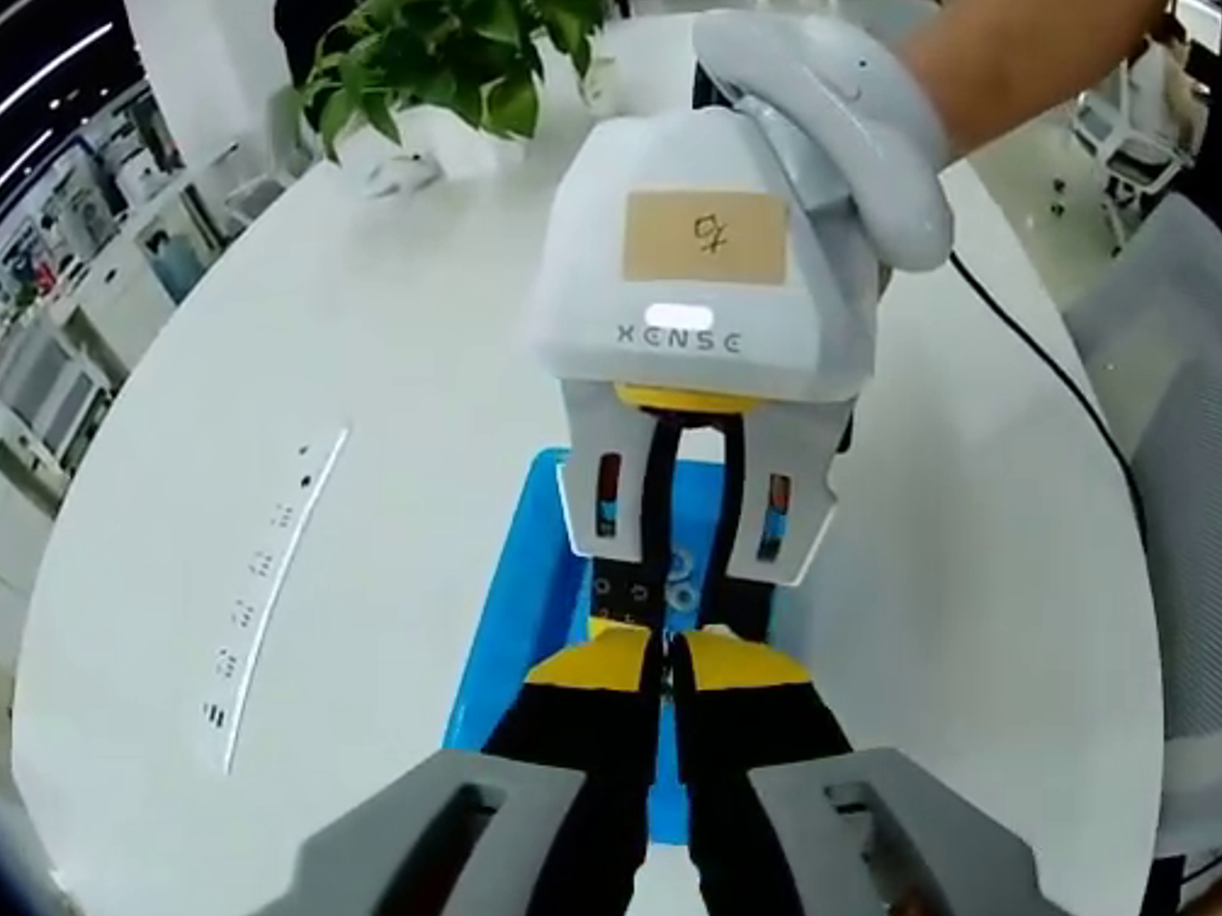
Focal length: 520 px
For my depth test, please say which of the green plant at <445, 32> and the tan sticker at <727, 239> is the farther object.
Probably the green plant.
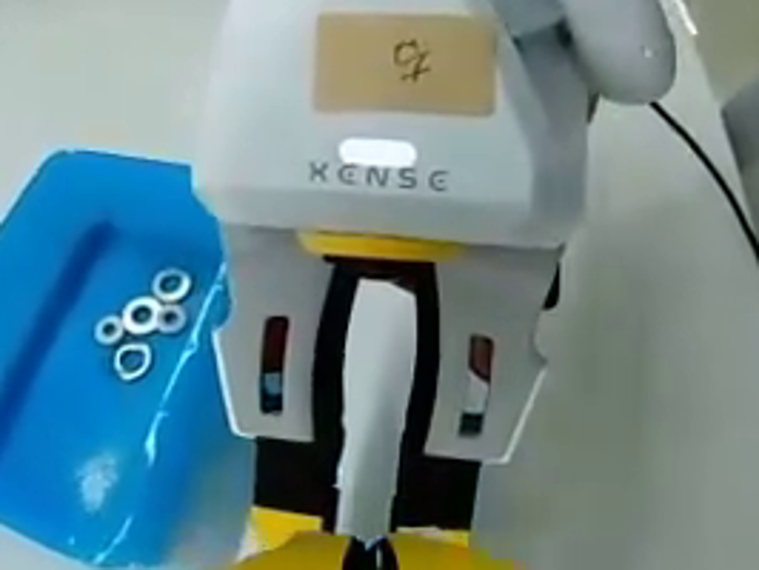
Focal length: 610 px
For my depth test, please say which of the blue container at <15, 417> and the tan sticker at <426, 64> is the farther object.
Probably the blue container.
